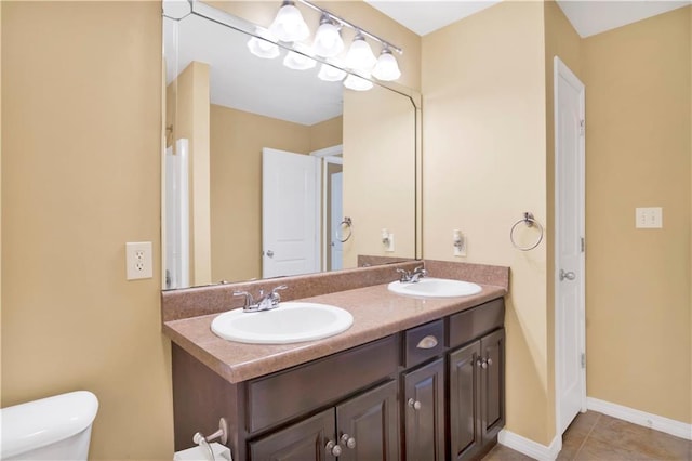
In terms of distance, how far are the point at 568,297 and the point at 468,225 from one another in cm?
70

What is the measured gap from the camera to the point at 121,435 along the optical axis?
113cm

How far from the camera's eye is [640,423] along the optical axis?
205 cm

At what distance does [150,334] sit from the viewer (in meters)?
1.19

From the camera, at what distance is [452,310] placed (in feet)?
4.79

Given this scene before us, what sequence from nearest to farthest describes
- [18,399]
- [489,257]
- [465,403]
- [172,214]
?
[18,399] → [172,214] → [465,403] → [489,257]

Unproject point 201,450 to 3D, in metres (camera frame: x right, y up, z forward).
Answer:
(-0.39, -0.60, 0.97)

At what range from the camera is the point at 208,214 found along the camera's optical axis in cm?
140

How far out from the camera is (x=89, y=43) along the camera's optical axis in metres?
1.08

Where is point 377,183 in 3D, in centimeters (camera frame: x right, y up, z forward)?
(19, 28, 213)

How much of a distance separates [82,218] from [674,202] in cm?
274

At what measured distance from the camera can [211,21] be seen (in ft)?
4.47

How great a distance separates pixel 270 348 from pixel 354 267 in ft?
3.29

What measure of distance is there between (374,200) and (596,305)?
1545mm

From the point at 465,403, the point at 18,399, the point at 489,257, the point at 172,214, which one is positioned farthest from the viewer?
the point at 489,257

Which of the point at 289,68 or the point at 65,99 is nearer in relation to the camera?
the point at 65,99

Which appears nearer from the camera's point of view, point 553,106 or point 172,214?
point 172,214

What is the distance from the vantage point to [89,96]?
42.6 inches

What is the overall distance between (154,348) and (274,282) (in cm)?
49

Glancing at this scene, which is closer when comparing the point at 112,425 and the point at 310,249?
the point at 112,425

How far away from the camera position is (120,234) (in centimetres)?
113

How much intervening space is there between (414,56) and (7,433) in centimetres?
239

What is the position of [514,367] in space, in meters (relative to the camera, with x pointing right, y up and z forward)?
(0.87, -0.71, 1.84)
